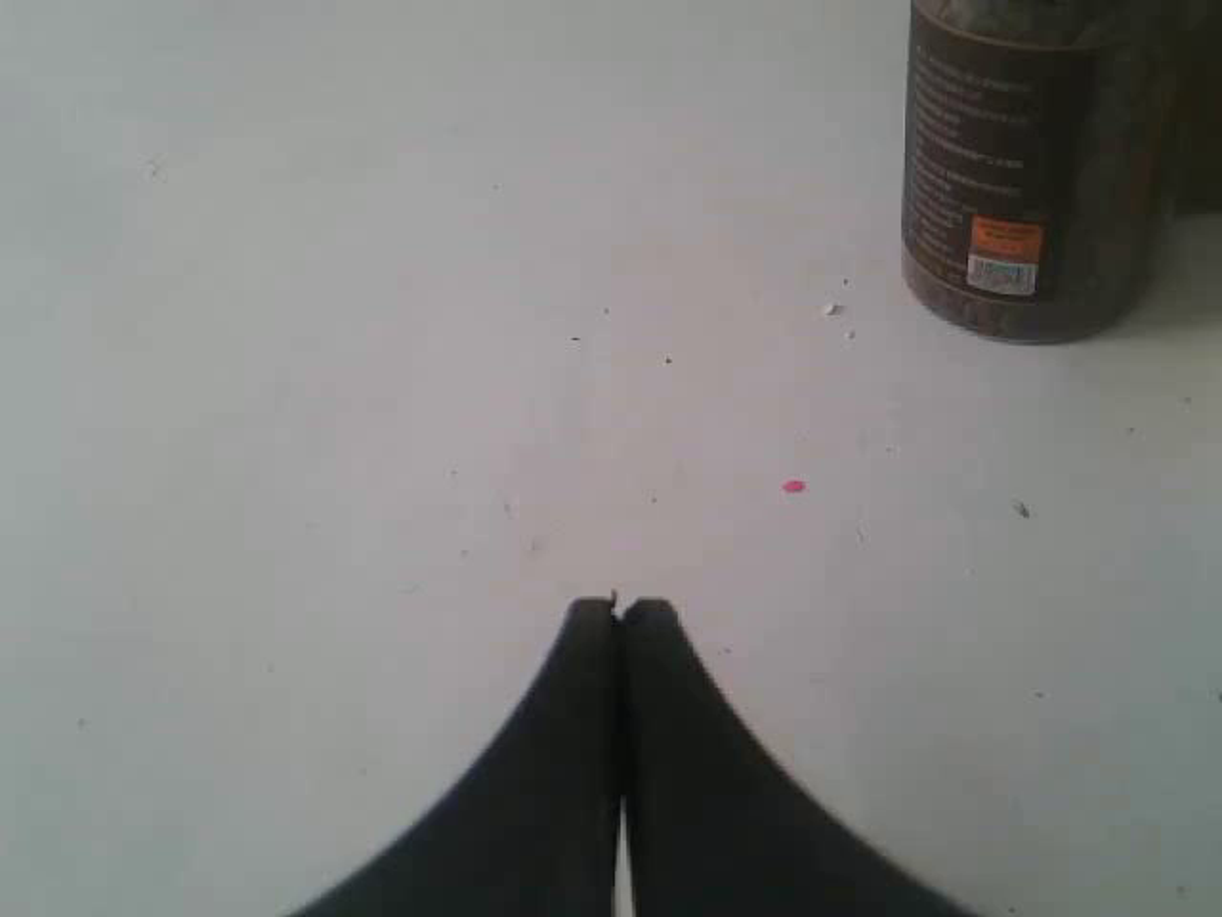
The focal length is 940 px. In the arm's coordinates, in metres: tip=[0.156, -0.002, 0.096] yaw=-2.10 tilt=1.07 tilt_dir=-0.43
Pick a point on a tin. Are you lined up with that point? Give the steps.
Tin: pixel (1032, 161)
Where the gripper would land if lowered straight down: (706, 911)
Offset right in the image ≈ 0.101 m
Offset up in the image ≈ 0.159 m
Image right, in the arm's axes = (cos(yaw), sin(yaw)) = (cos(-2.10), sin(-2.10)) = (-0.505, -0.863)
Image up, in the arm's axes = (-sin(yaw), cos(yaw)) = (0.863, -0.505)
Move = offset right * image right + offset up * image up = 0.101 * (-0.505, -0.863) + 0.159 * (0.863, -0.505) = (0.086, -0.167) m
Goal = tip + move = (0.156, -0.002) + (0.086, -0.167) = (0.242, -0.169) m
Length of the move = sqrt(0.086^2 + (-0.167)^2) = 0.188 m
Lined up (within 0.02 m)? 0.188 >= 0.02, so no
